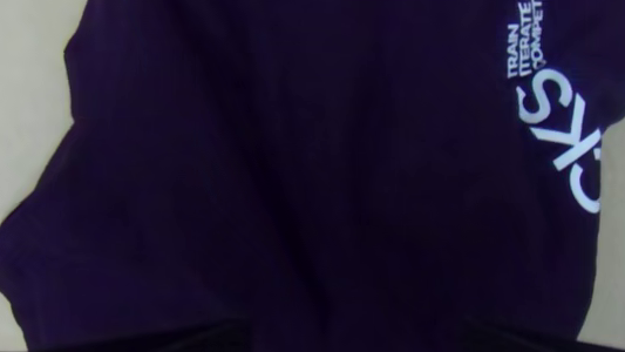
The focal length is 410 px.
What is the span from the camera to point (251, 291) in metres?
0.17

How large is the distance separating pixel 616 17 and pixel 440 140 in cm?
11.6

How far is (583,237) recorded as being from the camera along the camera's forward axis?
0.14 metres

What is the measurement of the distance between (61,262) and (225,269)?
0.305 feet

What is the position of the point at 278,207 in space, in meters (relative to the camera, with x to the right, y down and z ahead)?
(-0.014, 0.013, 0.169)

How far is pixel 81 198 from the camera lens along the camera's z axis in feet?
0.57

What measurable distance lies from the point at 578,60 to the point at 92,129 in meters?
0.23

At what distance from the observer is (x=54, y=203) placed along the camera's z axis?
17.5 cm

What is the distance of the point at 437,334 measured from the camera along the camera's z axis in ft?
0.53

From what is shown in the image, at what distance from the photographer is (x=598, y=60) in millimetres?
146

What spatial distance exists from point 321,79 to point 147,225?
0.10 m

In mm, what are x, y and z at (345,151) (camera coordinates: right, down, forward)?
(13, -10, 165)

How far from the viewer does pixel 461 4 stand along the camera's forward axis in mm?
158

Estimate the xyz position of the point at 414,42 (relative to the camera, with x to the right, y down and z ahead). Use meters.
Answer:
(0.041, -0.057, 0.161)

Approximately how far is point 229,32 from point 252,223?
0.08 m

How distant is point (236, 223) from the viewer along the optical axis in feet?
0.55

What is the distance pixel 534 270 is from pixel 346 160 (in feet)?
0.31

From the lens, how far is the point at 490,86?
0.507 feet
